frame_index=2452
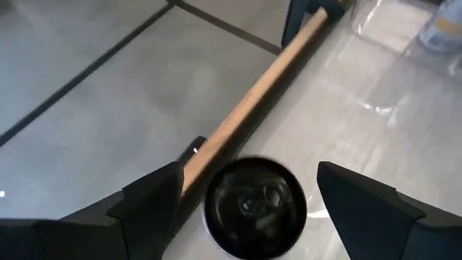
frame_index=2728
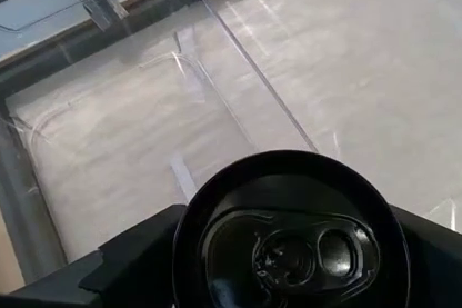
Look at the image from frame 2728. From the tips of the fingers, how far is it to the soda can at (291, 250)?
0.9 inches
